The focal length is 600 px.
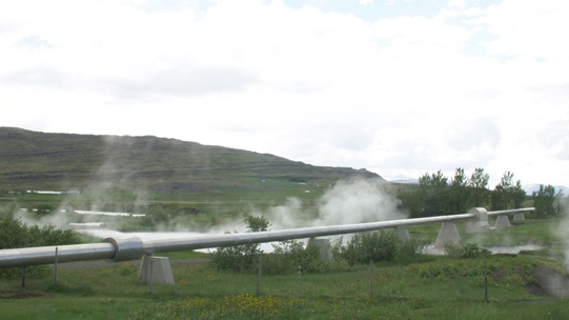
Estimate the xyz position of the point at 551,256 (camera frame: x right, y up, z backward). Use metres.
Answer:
(14.80, -5.33, -33.66)

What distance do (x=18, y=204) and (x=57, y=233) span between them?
190 feet

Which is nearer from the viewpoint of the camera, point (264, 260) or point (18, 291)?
point (18, 291)

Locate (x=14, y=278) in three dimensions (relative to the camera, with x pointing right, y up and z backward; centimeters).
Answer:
(-910, -398, -1985)

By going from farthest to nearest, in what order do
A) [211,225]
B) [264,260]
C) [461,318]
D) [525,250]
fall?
1. [211,225]
2. [525,250]
3. [264,260]
4. [461,318]

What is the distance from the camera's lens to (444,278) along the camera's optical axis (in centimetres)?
2164

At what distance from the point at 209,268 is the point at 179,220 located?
37.3 metres

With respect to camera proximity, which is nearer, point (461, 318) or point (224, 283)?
point (461, 318)

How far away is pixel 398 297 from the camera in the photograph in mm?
17234

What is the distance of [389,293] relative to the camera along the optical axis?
18614 mm

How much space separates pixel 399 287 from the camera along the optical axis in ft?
65.0

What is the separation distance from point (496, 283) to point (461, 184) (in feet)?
177

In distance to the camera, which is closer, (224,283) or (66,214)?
(224,283)

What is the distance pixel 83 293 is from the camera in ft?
56.7

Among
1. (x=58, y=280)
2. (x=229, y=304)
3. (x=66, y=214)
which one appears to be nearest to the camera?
(x=229, y=304)

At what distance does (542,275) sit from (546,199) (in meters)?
56.8

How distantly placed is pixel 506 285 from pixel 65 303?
14.7 metres

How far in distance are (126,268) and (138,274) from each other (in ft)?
8.58

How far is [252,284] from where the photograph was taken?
2112 centimetres

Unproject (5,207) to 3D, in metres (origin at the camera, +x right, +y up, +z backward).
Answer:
(-30.71, -5.28, -64.82)

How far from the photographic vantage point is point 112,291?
17958 millimetres

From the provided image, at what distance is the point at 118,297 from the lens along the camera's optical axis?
16770 millimetres

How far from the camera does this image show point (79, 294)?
676 inches
